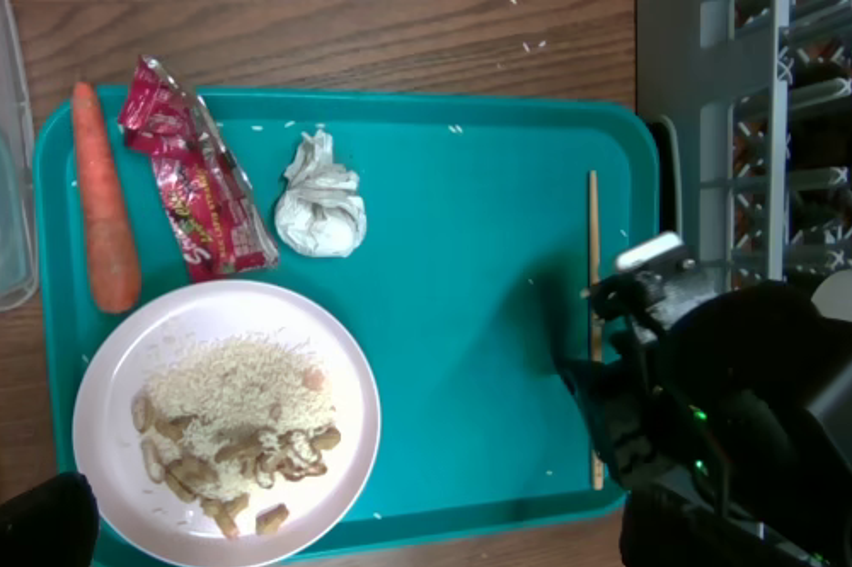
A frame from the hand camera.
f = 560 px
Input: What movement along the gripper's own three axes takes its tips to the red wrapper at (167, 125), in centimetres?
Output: 10.4 to the left, then 3.0 up, then 23.9 forward
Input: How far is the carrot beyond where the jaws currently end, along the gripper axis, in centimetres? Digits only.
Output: 22.5
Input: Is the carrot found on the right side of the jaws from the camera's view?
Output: No
